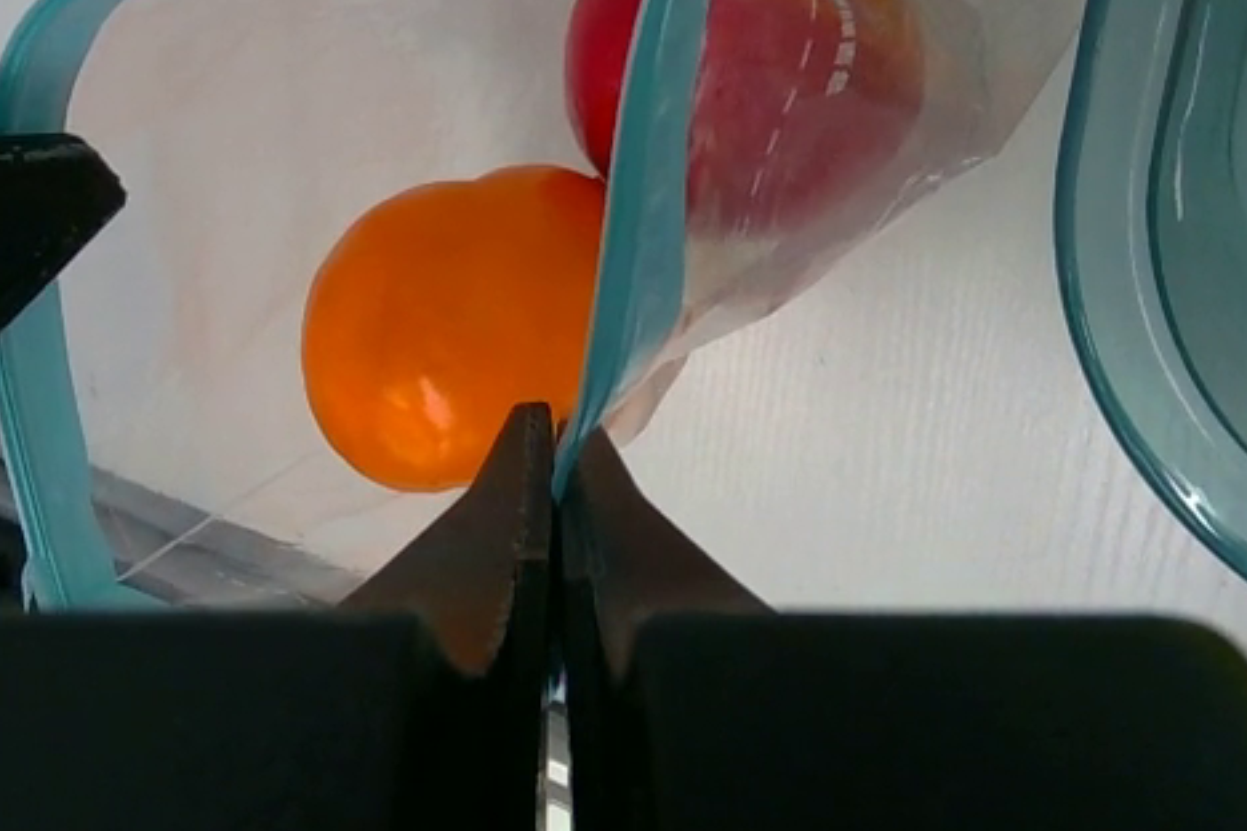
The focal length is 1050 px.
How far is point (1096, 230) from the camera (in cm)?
16.6
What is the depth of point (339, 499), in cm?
39.7
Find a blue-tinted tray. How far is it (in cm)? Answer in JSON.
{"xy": [1235, 193], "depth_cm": 22.3}
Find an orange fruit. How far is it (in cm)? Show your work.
Pixel: (446, 312)
Endpoints: (420, 489), (467, 181)
Size in the image = sqrt((467 - 420)^2 + (489 - 181)^2) = 312 px
Physical size ≈ 6.0 cm
Distance from the camera = focal length * physical size / size in the image = 1050 * 6.0 / 312 = 20.2 cm
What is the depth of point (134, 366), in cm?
43.6
